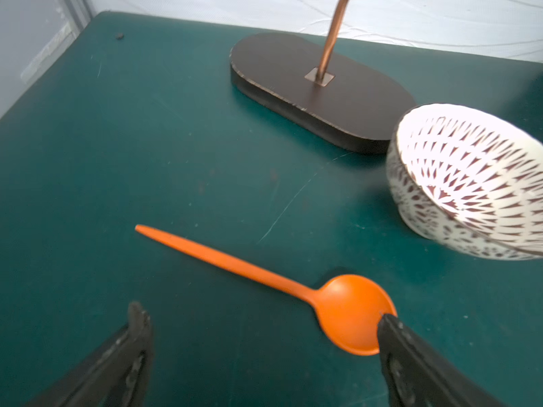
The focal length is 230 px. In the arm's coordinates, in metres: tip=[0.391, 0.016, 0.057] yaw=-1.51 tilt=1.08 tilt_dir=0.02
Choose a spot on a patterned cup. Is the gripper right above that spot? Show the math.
Patterned cup: at (485, 192)
Spot straight below the gripper: (260, 337)
Gap right in the image ≈ 0.172 m
Gap up in the image ≈ 0.090 m
Image right, in the arm's axes = (cos(yaw), sin(yaw)) = (cos(-1.51), sin(-1.51)) = (0.061, -0.998)
Image up, in the arm's axes = (-sin(yaw), cos(yaw)) = (0.998, 0.061)
Move = gap right * image right + gap up * image up = 0.172 * (0.061, -0.998) + 0.090 * (0.998, 0.061) = (0.100, -0.166) m
Goal = tip + move = (0.391, 0.016) + (0.100, -0.166) = (0.491, -0.150) m
Distance to move = sqrt(0.100^2 + (-0.166)^2) = 0.194 m
Lined up (within 0.02 m)? 0.194 >= 0.02, so no
